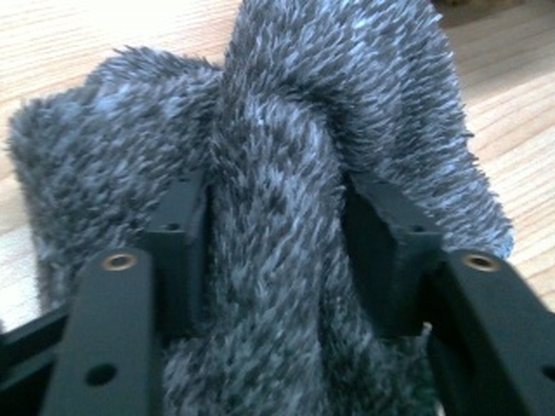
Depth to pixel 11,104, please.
Somewhere near 4.7 inches.
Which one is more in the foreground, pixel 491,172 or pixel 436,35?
Pixel 436,35.
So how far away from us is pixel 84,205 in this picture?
3.3 inches.
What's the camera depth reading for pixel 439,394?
Roughly 2.5 inches.
